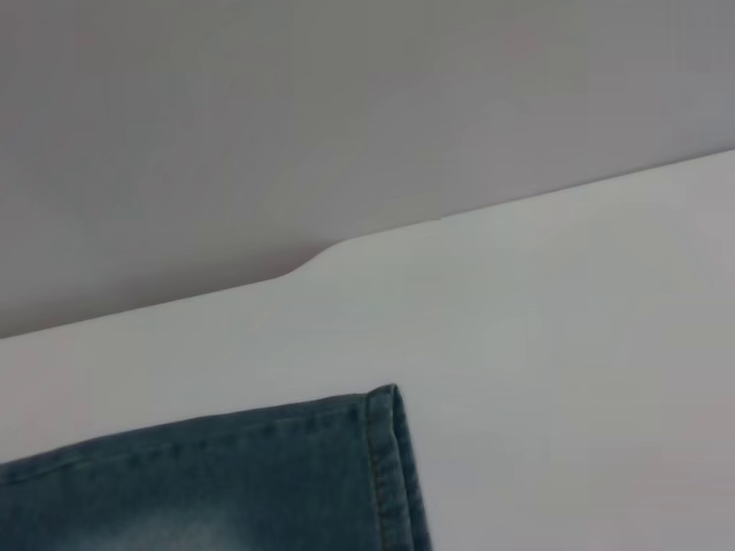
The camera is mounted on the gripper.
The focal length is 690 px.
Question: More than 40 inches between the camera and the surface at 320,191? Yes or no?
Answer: no

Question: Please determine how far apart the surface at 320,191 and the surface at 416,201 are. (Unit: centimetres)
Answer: 6.7 centimetres

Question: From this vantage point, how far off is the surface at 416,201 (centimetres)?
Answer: 48.5 centimetres

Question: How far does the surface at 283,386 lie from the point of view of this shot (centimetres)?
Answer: 45.3 centimetres

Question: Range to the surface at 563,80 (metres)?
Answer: 0.402 metres

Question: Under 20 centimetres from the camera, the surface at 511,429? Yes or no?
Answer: no

